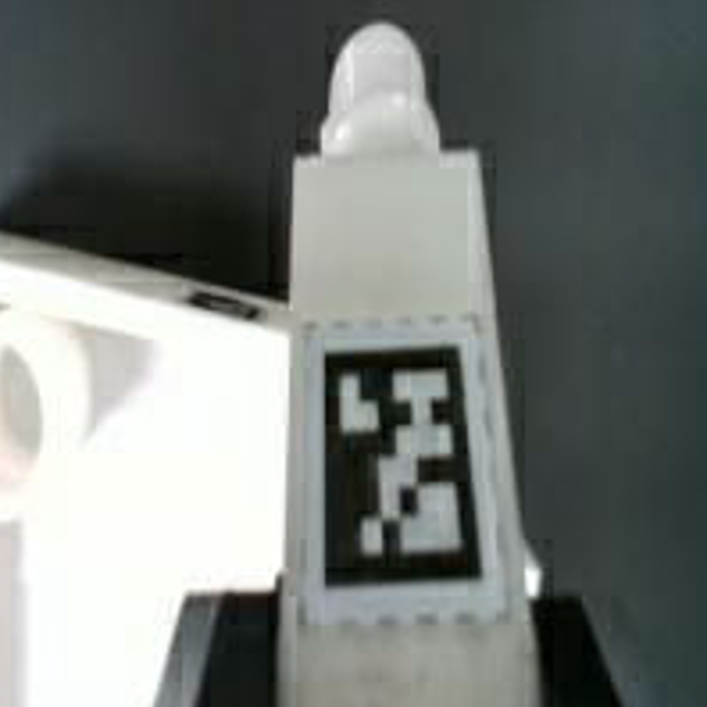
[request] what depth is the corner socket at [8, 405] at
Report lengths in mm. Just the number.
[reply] 182
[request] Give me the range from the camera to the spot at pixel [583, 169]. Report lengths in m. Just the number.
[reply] 0.192
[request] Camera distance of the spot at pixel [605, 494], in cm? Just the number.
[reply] 20.5
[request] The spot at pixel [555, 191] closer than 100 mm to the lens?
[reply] no
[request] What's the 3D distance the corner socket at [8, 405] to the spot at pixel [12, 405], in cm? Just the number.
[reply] 0.1
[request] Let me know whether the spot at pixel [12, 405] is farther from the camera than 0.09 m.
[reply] yes
